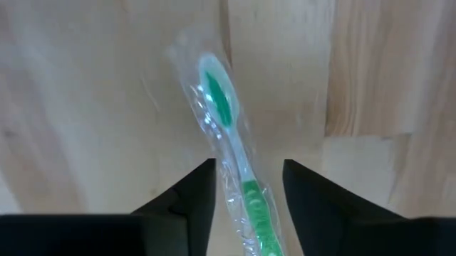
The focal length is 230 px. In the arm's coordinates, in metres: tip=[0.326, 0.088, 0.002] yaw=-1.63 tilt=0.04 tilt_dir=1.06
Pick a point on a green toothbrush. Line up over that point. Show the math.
Green toothbrush: pixel (227, 116)
Where the gripper would land: (249, 157)
Offset right in the image ~ -0.011 m
Offset up in the image ~ 0.022 m
Image right, in the arm's axes = (cos(yaw), sin(yaw)) = (cos(-1.63), sin(-1.63)) = (-0.059, -0.998)
Image up, in the arm's axes = (-sin(yaw), cos(yaw)) = (0.998, -0.059)
Move = offset right * image right + offset up * image up = -0.011 * (-0.059, -0.998) + 0.022 * (0.998, -0.059) = (0.023, 0.010) m
Goal = tip + move = (0.326, 0.088) + (0.023, 0.010) = (0.349, 0.098) m
Length of the move = sqrt(0.023**2 + 0.010**2) = 0.025 m
Lined up before the move (within 0.02 m)? 0.025 >= 0.02, so no
